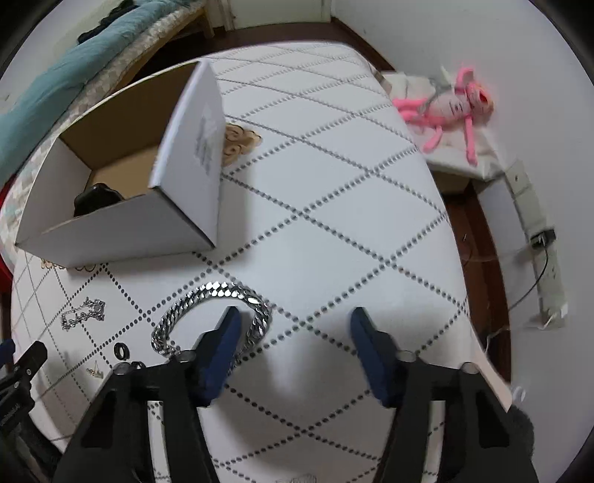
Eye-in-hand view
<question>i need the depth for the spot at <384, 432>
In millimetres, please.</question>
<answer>102</answer>
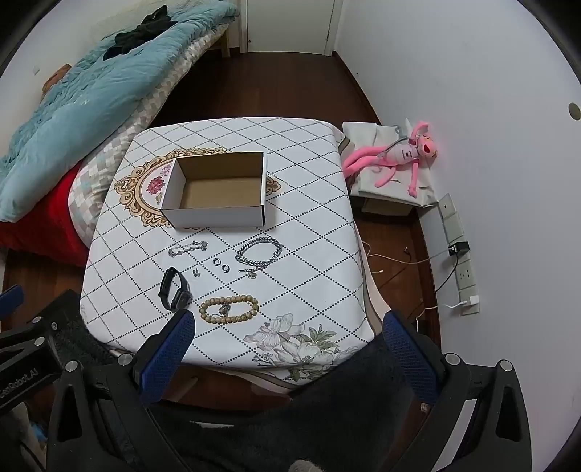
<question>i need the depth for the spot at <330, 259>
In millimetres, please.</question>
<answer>395</answer>
